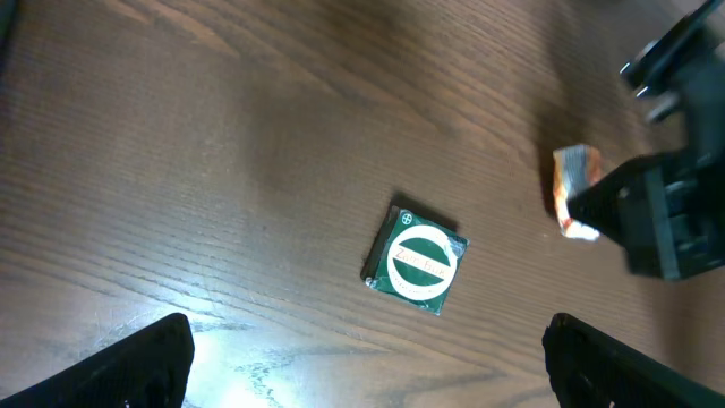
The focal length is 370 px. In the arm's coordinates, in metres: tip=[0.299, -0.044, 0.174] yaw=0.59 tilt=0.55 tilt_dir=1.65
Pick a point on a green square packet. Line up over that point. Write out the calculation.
Green square packet: pixel (419, 249)
Going straight down, the gripper lands at: (291, 255)
Gap right in the image ≈ 0.090 m
Gap up in the image ≈ 0.005 m
Image right, in the arm's axes = (cos(yaw), sin(yaw)) = (cos(0.59), sin(0.59)) = (0.831, 0.556)
Image up, in the arm's axes = (-sin(yaw), cos(yaw)) = (-0.556, 0.831)
Move = gap right * image right + gap up * image up = 0.090 * (0.831, 0.556) + 0.005 * (-0.556, 0.831) = (0.072, 0.054) m
Goal = tip + move = (0.299, -0.044) + (0.072, 0.054) = (0.371, 0.010) m
Length of the move = sqrt(0.072^2 + 0.054^2) = 0.090 m
Lined up already (within 0.02 m)? 0.090 >= 0.02, so no
